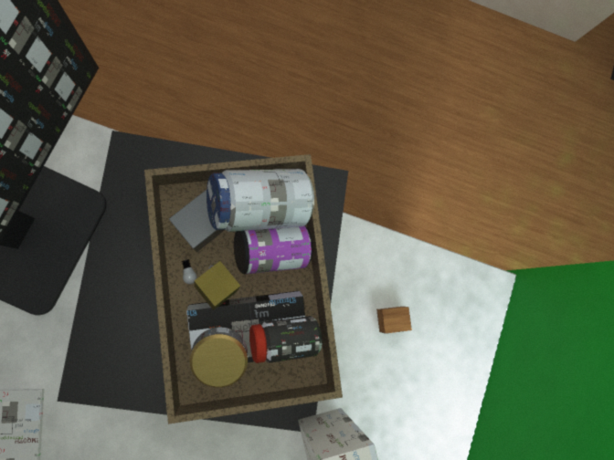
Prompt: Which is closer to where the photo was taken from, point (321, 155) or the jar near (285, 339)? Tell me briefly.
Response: It looks like the jar near (285, 339) is nearer.

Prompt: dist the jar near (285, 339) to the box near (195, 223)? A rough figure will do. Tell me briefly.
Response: Roughly 0.22 m in a straight line.

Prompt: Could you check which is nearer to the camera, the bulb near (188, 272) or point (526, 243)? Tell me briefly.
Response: The bulb near (188, 272) sits closer.

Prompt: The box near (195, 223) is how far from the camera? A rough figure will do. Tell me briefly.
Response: Estimated at 0.77 m.

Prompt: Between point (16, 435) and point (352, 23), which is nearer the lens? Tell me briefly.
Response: Point (16, 435) is the nearer one.

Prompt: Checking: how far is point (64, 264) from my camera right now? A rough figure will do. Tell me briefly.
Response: Around 0.80 m.

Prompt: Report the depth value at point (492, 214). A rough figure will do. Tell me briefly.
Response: The depth is 1.72 m.

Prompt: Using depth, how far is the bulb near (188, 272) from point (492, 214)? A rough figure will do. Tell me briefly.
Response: Just about 1.22 m.

